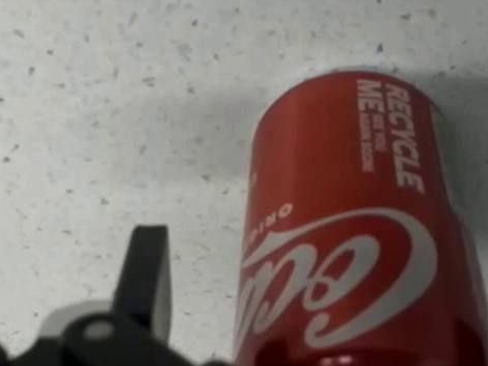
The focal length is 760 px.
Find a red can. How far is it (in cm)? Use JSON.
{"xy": [363, 335], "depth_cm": 14.0}
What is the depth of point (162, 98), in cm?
21.9
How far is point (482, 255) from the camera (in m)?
0.25
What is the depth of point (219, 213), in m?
0.25
